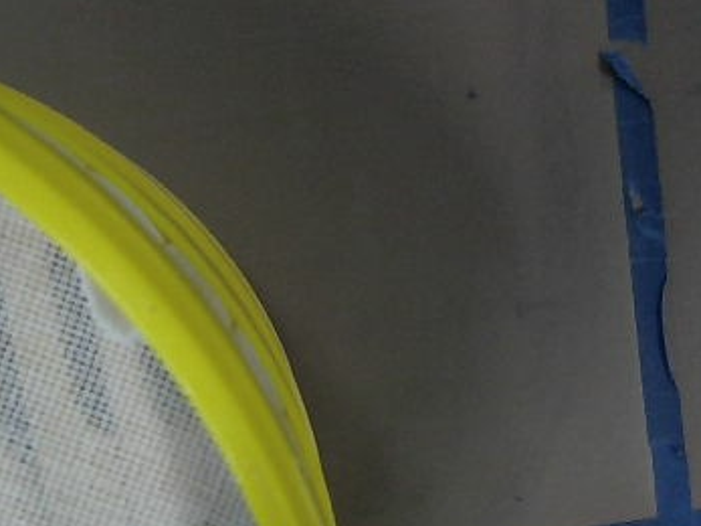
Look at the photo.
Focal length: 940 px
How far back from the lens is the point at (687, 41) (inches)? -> 10.3 inches.
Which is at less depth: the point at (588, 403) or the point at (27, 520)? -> The point at (27, 520).
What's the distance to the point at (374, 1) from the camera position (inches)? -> 9.9 inches.
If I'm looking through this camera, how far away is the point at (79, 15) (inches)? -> 9.6 inches.
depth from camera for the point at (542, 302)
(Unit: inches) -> 10.2 inches.
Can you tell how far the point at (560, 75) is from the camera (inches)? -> 10.2 inches.
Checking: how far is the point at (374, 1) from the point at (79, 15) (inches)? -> 3.0 inches.
